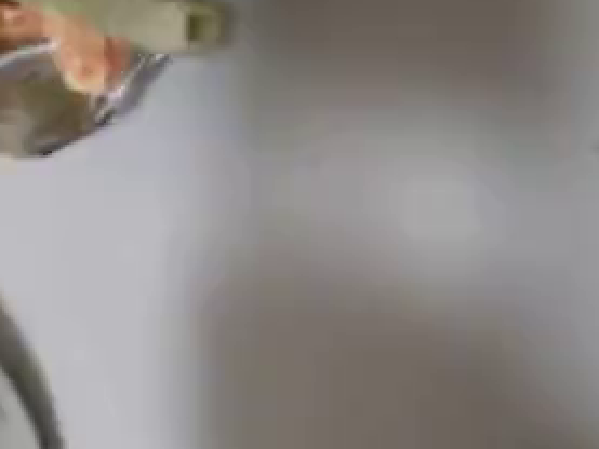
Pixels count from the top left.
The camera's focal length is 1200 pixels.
Operator: If you measured straight from the spot at pixel [243, 48] to the spot at pixel [597, 260] with a ruler, what would you get?
A) 64 millimetres B) 95 millimetres C) 209 millimetres D) 141 millimetres
Robot: A
Operator: Camera-to-spot at pixel [597, 260] range?
A) 142 millimetres B) 377 millimetres C) 87 millimetres D) 231 millimetres
Robot: A
Operator: What is the distance between the camera and the spot at pixel [422, 42]?
A) 243 millimetres B) 153 millimetres
Robot: B
